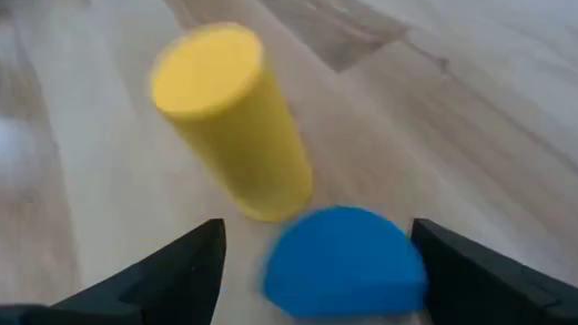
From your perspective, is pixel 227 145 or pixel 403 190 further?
pixel 403 190

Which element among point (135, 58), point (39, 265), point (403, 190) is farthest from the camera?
point (135, 58)

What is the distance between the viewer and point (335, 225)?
0.099m

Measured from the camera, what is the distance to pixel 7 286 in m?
0.145

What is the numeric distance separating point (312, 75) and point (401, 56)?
0.039 meters

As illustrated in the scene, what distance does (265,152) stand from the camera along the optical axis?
0.101 m

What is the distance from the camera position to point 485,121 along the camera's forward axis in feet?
0.427

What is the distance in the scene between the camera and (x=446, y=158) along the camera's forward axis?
4.98 inches

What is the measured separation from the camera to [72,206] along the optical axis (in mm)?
159

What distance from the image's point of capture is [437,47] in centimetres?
15.4

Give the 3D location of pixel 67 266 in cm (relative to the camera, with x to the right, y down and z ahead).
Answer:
(-9.0, 4.2, 14.3)

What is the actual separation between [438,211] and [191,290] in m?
0.082

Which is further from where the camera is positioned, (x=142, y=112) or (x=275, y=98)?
(x=142, y=112)

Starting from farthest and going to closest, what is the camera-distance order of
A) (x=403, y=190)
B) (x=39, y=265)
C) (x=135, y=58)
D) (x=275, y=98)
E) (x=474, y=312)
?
(x=135, y=58), (x=39, y=265), (x=403, y=190), (x=275, y=98), (x=474, y=312)

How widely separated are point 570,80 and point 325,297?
119mm

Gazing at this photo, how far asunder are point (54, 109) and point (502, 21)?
0.229m

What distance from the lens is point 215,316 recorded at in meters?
0.117

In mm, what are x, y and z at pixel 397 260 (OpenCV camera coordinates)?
(28, 25, 92)

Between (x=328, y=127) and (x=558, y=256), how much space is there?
0.086 m

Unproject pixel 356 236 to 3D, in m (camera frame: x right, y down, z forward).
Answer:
(0.018, 0.020, 0.096)

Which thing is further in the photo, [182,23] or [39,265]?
[182,23]

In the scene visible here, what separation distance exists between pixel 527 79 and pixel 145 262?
143 millimetres

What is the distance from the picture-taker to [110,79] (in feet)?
0.669
